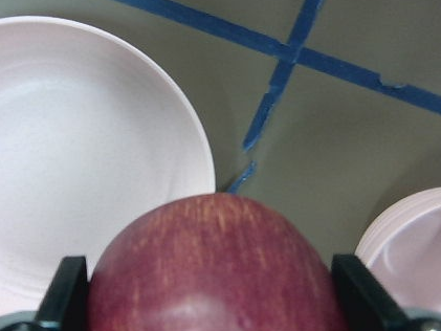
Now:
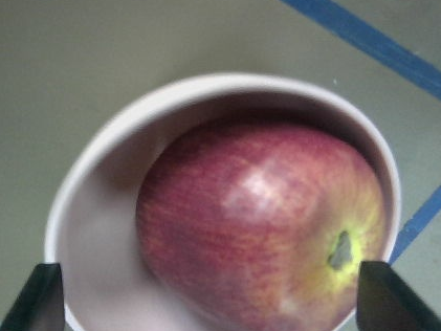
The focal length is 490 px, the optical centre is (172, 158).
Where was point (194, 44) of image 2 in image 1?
[419, 160]
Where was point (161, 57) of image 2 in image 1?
[398, 171]
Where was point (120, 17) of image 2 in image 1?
[372, 152]
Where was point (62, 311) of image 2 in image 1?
on the gripper
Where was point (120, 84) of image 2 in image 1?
[372, 190]
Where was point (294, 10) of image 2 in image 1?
out of view
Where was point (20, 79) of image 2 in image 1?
[310, 196]
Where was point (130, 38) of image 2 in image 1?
[378, 163]
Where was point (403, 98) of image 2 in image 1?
out of view
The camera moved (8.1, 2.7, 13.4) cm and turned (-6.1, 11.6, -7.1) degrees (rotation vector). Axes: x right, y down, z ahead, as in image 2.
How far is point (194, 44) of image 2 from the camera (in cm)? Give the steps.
In image 1: (419, 160)
Lens distortion: small
Without the rotation = (419, 160) rotated by (6.1, -11.6, 7.1) degrees = (306, 132)
Disparity in x = 306 - 194 = 112 px
Pixels from centre = 306 - 172 = 134 px
Depth = (focal length · move right - pixels from centre · move ahead) / disparity = (490 · 8.1 - 134 · 13.4) / 112 = (3969 - 1795.6) / 112 = 2173.4 / 112 = 19.4 cm
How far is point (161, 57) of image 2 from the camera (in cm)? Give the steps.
In image 1: (398, 171)
Lens distortion: small
Without the rotation = (398, 171) rotated by (6.1, -11.6, 7.1) degrees = (287, 140)
Disparity in x = 287 - 161 = 126 px
Pixels from centre = 287 - 172 = 115 px
Depth = (focal length · move right - pixels from centre · move ahead) / disparity = (490 · 8.1 - 115 · 13.4) / 126 = (3969 - 1541) / 126 = 2428 / 126 = 19.3 cm
